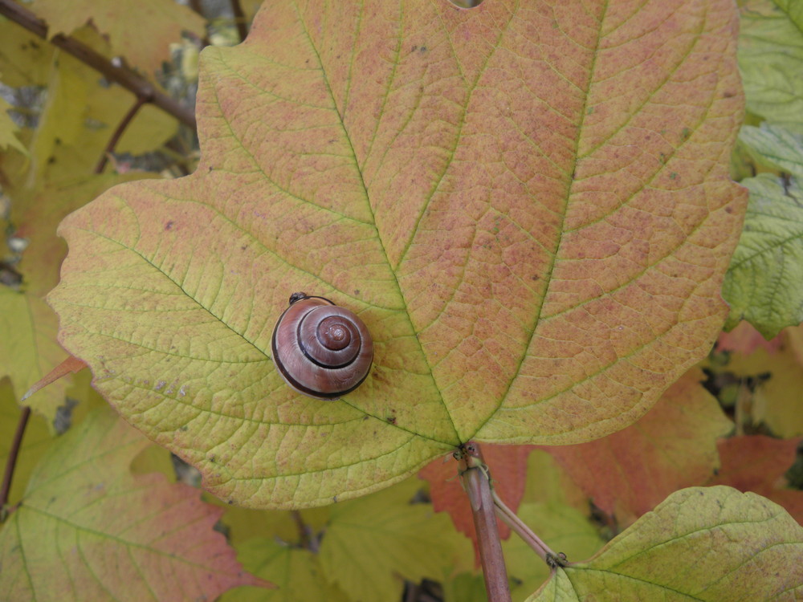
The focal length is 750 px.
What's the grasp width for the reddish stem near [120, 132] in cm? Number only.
0.3
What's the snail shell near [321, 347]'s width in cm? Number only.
1.9
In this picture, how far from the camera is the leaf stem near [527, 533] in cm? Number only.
13.7
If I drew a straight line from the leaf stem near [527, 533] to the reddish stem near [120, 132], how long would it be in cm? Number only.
17.8
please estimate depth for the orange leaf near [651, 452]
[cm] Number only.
19.5
